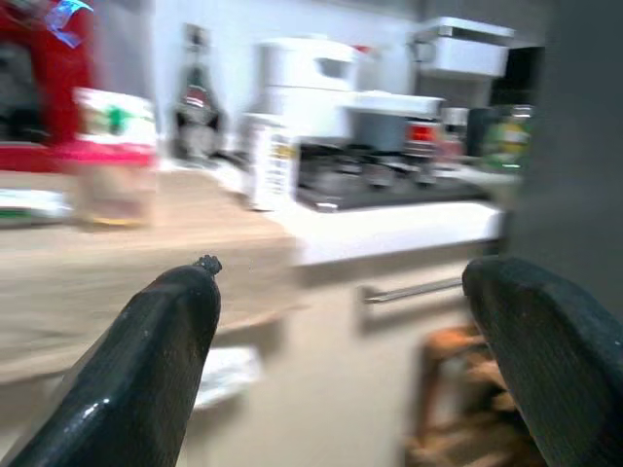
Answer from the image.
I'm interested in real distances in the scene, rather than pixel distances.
The straight-line distance between the point at column 179, row 222 and the point at column 170, row 315 is 32 cm.
The straight-line distance between the point at column 345, row 132 and the point at column 88, row 324 is 56 cm.
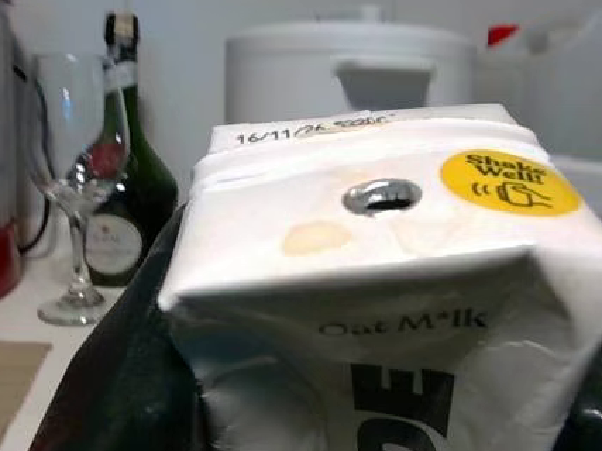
The straight-line distance between the white pot at column 350, row 85 and the dark bottle at column 127, row 175 is 21 cm.
The straight-line distance between the point at column 478, row 175 and the point at column 6, row 131 is 49 cm.
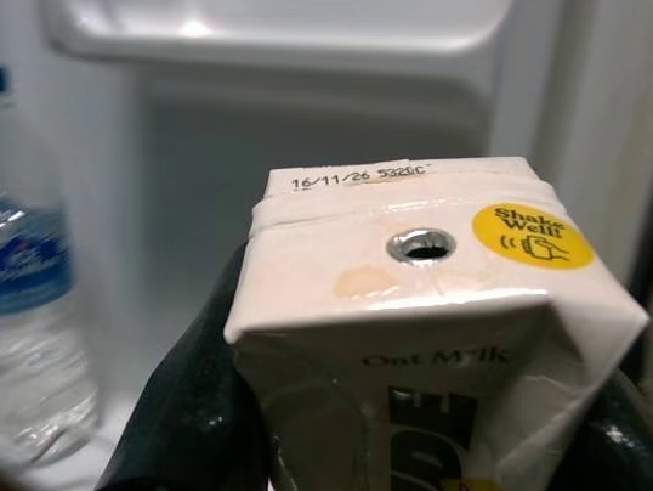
The straight-line distance between the bottle at column 16, row 293 and the point at column 557, row 233 is 26 cm.
The straight-line distance between the point at column 329, row 261 and the point at column 418, row 246 is 1 cm.
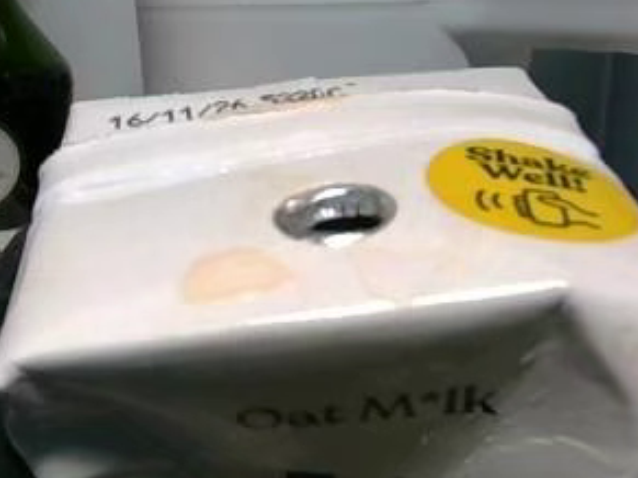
The straight-line distance between the point at column 557, row 139 and the point at column 527, row 196 is 1 cm.
The straight-line distance between the point at column 7, row 200 and the point at column 154, row 152 is 43 cm.
